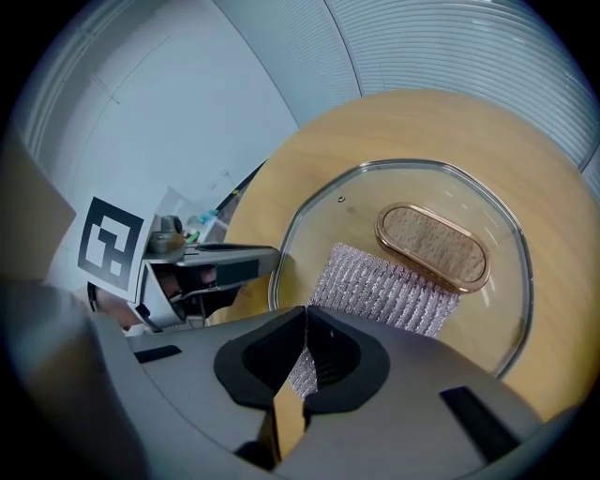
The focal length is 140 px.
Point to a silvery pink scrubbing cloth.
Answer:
(380, 292)

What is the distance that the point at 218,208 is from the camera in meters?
1.908

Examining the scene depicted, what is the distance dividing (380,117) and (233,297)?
442 mm

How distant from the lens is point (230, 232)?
272mm

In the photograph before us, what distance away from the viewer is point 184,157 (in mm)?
1241

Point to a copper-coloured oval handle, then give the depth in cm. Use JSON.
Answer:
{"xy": [431, 247], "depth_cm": 5.9}

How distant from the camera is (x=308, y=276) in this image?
0.155 meters

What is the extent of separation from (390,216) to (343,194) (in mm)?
116

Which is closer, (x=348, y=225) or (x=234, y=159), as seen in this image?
(x=348, y=225)

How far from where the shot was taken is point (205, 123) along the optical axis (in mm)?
1115

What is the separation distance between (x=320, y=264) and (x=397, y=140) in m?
0.247

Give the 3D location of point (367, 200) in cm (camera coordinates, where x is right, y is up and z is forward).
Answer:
(7.8, 4.7, 16.4)

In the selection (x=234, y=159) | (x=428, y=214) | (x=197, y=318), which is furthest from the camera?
(x=234, y=159)

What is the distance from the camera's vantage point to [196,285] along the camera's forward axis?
0.100 metres

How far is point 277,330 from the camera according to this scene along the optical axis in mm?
71

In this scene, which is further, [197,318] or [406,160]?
[406,160]

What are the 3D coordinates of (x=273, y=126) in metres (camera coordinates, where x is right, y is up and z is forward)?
(-0.385, 1.372, 1.451)

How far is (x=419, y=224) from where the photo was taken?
6.6 cm

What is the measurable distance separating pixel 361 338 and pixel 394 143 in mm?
274
